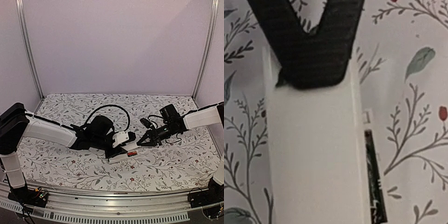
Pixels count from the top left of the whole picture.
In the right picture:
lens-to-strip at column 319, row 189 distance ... 9 centimetres
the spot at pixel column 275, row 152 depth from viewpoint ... 9 centimetres
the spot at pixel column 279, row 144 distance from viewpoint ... 9 centimetres
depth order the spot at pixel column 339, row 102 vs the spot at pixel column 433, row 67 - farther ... the spot at pixel column 433, row 67
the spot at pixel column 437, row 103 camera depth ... 17 centimetres
